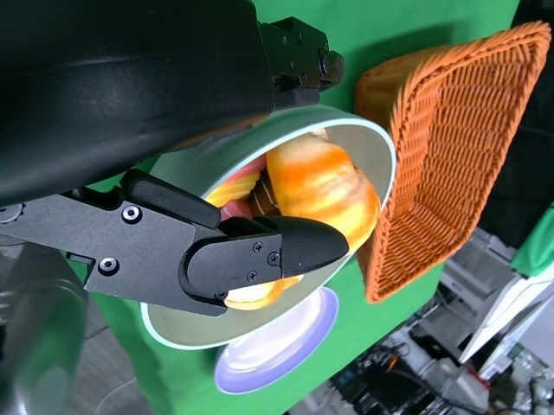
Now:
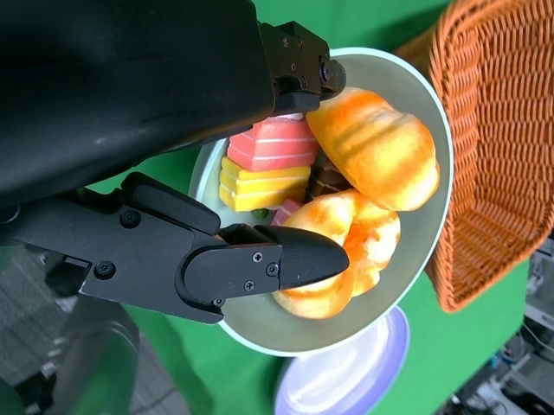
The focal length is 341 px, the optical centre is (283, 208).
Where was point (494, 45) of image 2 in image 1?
[456, 75]
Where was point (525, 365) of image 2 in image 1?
[432, 313]
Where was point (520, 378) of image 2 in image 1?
[426, 323]
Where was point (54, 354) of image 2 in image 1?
[1, 308]
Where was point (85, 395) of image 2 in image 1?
[36, 350]
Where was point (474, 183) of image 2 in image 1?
[416, 190]
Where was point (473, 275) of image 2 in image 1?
[399, 272]
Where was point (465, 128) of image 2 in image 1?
[417, 144]
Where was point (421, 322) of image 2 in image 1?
[350, 297]
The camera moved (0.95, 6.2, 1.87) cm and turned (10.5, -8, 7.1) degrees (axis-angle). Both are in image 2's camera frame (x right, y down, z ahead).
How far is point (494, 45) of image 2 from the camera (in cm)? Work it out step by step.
Same point in image 1: (456, 75)
Lens distortion: small
Corrected for the turn = (456, 75) rotated by (-10.5, 8, -7.1) degrees = (493, 112)
Shift in y = 112 - 45 = 67 px
Pixels from centre = 112 - 208 = -96 px
Depth = (focal length · move down - pixels from centre · move ahead) / shift = (341 · 6.2 - (-96) · 1.87) / 67 = (2114.2 - (-179.52)) / 67 = 2293.72 / 67 = 34.2 cm
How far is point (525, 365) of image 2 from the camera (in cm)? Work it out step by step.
Same point in image 1: (432, 313)
Lens distortion: small
Corrected for the turn = (432, 313) rotated by (-10.5, 8, -7.1) degrees = (526, 372)
Shift in y = 372 - 365 = 7 px, too small to triangulate
Depth by eye ≈ 278.8 cm
